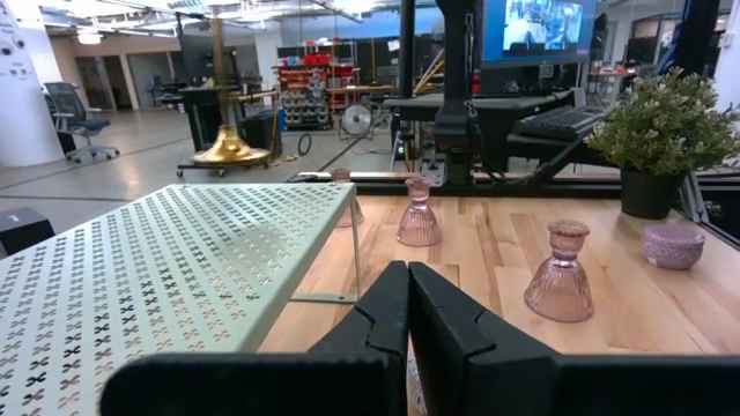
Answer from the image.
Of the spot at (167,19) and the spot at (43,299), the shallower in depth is the spot at (43,299).
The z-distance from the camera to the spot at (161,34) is 4.32 m.
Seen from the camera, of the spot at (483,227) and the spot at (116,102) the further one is the spot at (116,102).
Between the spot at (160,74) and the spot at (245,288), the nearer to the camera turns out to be the spot at (245,288).
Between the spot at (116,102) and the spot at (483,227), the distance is 5.49 m.
